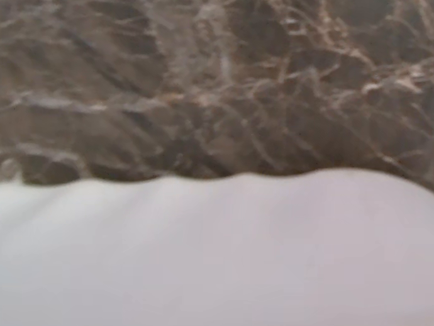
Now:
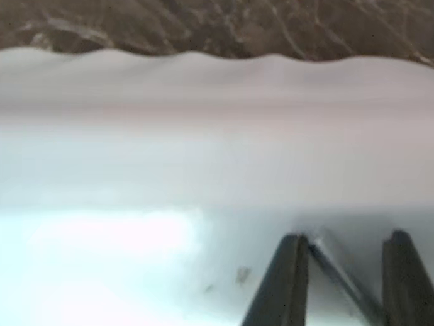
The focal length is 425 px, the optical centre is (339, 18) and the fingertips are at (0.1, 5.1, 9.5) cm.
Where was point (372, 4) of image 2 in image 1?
[336, 111]
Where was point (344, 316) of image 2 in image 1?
out of view
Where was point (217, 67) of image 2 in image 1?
[194, 194]
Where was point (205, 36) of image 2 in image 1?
[177, 151]
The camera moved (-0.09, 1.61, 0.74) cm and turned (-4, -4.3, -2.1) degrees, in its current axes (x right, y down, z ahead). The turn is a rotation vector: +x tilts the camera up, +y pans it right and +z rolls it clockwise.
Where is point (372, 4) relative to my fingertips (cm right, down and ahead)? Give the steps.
Match in image 1: (336, 111)
Lens distortion: small, but non-square pixels can throw off triangulation
Depth by eye ≈ 9.3 cm
Right of the camera = (x - centre x) * depth / focal length = (372 - 339) * 9.3 / 425 = 0.7 cm
Down from the camera = (y - centre y) * depth / focal length = (4 - 18) * 9.3 / 425 = -0.3 cm
From the fingertips = (right, down, depth) - fingertips = (0.7, -0.3, 9.3) - (0.1, 5.1, 9.5) = (0.6, -5.4, -0.2) cm
Would the fingertips close on that exact spot? no
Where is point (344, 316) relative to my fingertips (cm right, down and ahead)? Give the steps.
Match in image 1: out of view, so can't triangulate
Depth by eye ≈ 10.0 cm
Right of the camera ≈ 0.1 cm
Down from the camera ≈ 6.5 cm
From the fingertips = (right, down, depth) - fingertips = (0.1, 6.5, 10.0) - (0.1, 5.1, 9.5) = (0.0, 1.4, 0.5) cm
Would the fingertips close on that exact spot? maybe
